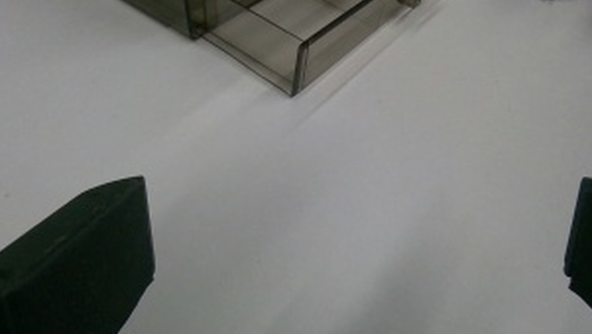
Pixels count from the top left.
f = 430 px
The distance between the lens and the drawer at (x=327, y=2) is 26.4 cm.
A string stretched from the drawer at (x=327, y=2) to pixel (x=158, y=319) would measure 20.4 cm.
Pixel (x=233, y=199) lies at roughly 17.6 cm from the camera.
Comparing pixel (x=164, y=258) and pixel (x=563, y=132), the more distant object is pixel (x=563, y=132).
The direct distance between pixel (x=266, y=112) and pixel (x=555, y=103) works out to 15.9 cm.
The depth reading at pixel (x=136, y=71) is 21.7 cm.
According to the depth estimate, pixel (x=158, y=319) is 14.6 cm from the camera.
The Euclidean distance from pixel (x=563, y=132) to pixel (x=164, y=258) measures 20.1 cm.
